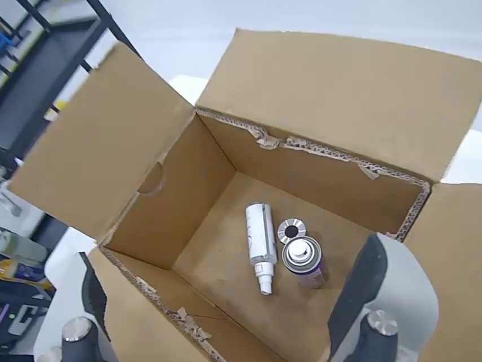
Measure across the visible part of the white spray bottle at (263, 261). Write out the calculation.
Physical size ≈ 13.4 cm
Edges: (258, 203), (266, 294)
Size in the image = √((266 − 258)² + (294 − 203)²) = 91 px
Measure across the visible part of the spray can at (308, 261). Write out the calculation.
Physical size ≈ 4.0 cm
Edges: (285, 266), (321, 259)
Size in the image = √((321 − 285)² + (266 − 259)²) = 37 px
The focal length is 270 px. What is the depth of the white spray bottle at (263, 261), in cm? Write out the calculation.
Depth = focal length × physical size ÷ size in the image = 270 × 13.4 ÷ 91 = 39.8 cm
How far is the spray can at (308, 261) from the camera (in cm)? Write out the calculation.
Depth = focal length × physical size ÷ size in the image = 270 × 4.0 ÷ 37 = 29.2 cm
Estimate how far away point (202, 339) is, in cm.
27.1
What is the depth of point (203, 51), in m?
1.745
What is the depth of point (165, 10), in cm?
215.8
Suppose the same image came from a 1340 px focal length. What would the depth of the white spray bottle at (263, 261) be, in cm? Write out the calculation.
Depth = focal length × physical size ÷ size in the image = 1340 × 13.4 ÷ 91 = 197.3 cm
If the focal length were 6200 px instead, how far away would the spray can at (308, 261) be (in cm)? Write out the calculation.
Depth = focal length × physical size ÷ size in the image = 6200 × 4.0 ÷ 37 = 670.3 cm
